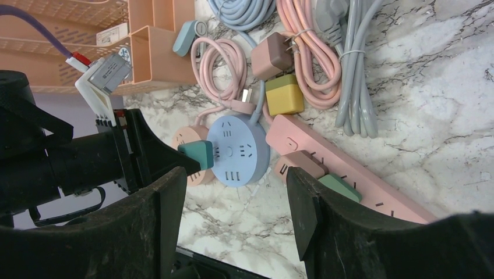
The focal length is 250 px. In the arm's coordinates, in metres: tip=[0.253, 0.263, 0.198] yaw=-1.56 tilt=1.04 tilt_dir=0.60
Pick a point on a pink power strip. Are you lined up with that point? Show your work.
Pink power strip: pixel (290, 136)
Going straight down, the gripper lands at: (353, 148)
Offset right in the image ≈ -0.064 m
Offset up in the image ≈ 0.012 m
Image right, in the arm's axes = (cos(yaw), sin(yaw)) = (cos(-1.56), sin(-1.56)) = (0.011, -1.000)
Image up, in the arm's axes = (-sin(yaw), cos(yaw)) = (1.000, 0.011)
Move = offset right × image right + offset up × image up = -0.064 × (0.011, -1.000) + 0.012 × (1.000, 0.011) = (0.011, 0.064) m
Target = tip + move = (0.253, 0.263) + (0.011, 0.064) = (0.264, 0.327) m
Length of the move = √(0.011² + 0.064²) = 0.065 m
Lined up (within 0.02 m)? 0.065 ≥ 0.02, so no
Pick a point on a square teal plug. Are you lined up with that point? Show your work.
Square teal plug: pixel (331, 180)
Going straight down, the gripper lands at: (353, 148)
Offset right in the image ≈ -0.003 m
Offset up in the image ≈ -0.030 m
Image right, in the arm's axes = (cos(yaw), sin(yaw)) = (cos(-1.56), sin(-1.56)) = (0.011, -1.000)
Image up, in the arm's axes = (-sin(yaw), cos(yaw)) = (1.000, 0.011)
Move = offset right × image right + offset up × image up = -0.003 × (0.011, -1.000) + (-0.030) × (1.000, 0.011) = (-0.030, 0.003) m
Target = tip + move = (0.253, 0.263) + (-0.030, 0.003) = (0.223, 0.266) m
Length of the move = √((-0.030)² + 0.003²) = 0.030 m
Lined up (within 0.02 m)? 0.030 ≥ 0.02, so no
